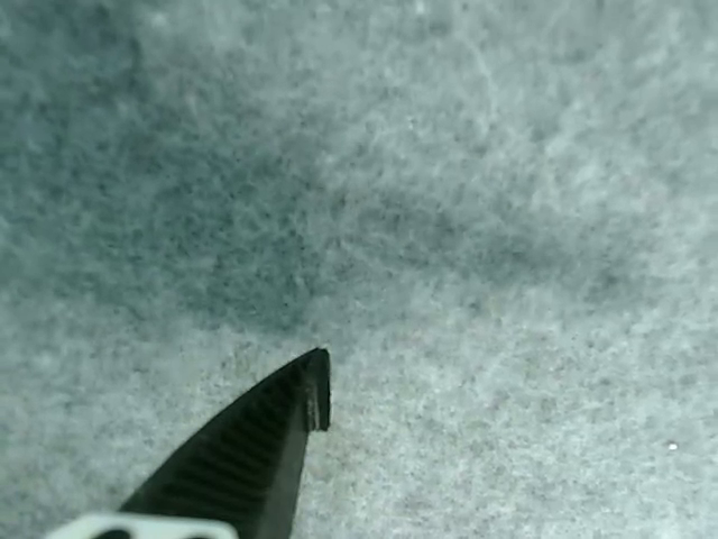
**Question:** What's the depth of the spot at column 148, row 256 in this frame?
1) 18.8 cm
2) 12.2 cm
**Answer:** 2

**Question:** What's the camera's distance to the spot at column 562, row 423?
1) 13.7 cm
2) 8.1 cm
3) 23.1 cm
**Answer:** 1

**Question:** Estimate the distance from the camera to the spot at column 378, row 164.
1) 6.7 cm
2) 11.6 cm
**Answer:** 2

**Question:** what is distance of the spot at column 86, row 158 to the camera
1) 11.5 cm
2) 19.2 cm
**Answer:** 1

